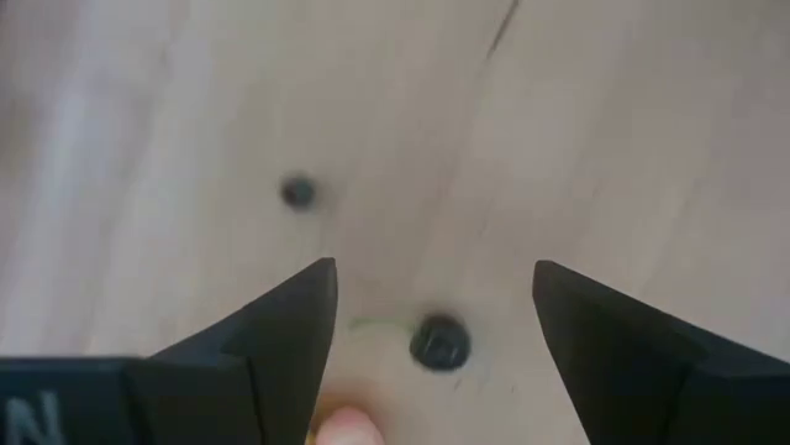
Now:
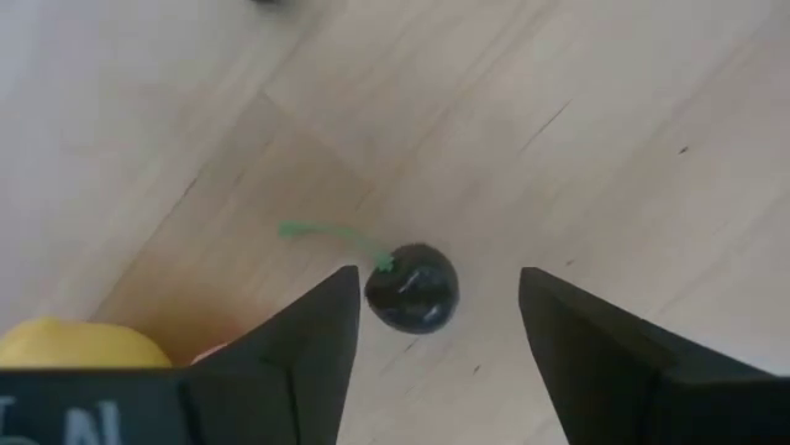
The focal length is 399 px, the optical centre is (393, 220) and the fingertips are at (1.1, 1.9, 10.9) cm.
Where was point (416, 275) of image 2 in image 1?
[435, 331]
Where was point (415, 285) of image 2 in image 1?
[436, 338]
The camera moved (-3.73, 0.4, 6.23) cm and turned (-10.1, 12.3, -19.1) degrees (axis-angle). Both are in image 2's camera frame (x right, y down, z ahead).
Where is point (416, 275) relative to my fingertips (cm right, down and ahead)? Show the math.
In image 1: (435, 331)
Lens distortion: small
Without the rotation = (435, 331) rotated by (10.1, -12.3, 19.1) degrees = (324, 253)
Parallax in x = 324 − 416 = -92 px
Pixels from centre = 324 − 393 = -69 px
Depth = (focal length × move right − pixels from centre × move ahead) ÷ parallax = (399 × (-3.73) − (-69) × 6.23) ÷ (-92) = (-1488.27 − (-429.87)) ÷ (-92) = -1058.4 ÷ (-92) = 11.5 cm
Right of the camera = (x − centre x) × depth ÷ focal length = (416 − 393) × 11.5 ÷ 399 = 0.7 cm
Down from the camera = (y − centre y) × depth ÷ focal length = (275 − 220) × 11.5 ÷ 399 = 1.6 cm
Offset = (right, down, depth) − fingertips = (0.7, 1.6, 11.5) − (1.1, 1.9, 10.9) = (-0.4, -0.3, 0.6) cm
Is that point where the fingertips would close? maybe
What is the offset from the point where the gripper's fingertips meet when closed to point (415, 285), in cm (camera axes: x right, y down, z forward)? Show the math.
In image 1: (436, 338)
Lens distortion: small
Without the rotation = (436, 338) rotated by (10.1, -12.3, 19.1) degrees = (323, 260)
Parallax in x = 323 − 415 = -92 px
Pixels from centre = 323 − 393 = -70 px
Depth = (focal length × move right − pixels from centre × move ahead) ÷ parallax = (399 × (-3.73) − (-70) × 6.23) ÷ (-92) = (-1488.27 − (-436.1)) ÷ (-92) = -1052.17 ÷ (-92) = 11.4 cm
Right of the camera = (x − centre x) × depth ÷ focal length = (415 − 393) × 11.4 ÷ 399 = 0.6 cm
Down from the camera = (y − centre y) × depth ÷ focal length = (285 − 220) × 11.4 ÷ 399 = 1.9 cm
Offset = (right, down, depth) − fingertips = (0.6, 1.9, 11.4) − (1.1, 1.9, 10.9) = (-0.5, 0.0, 0.5) cm
Is that point where the fingertips would close? yes
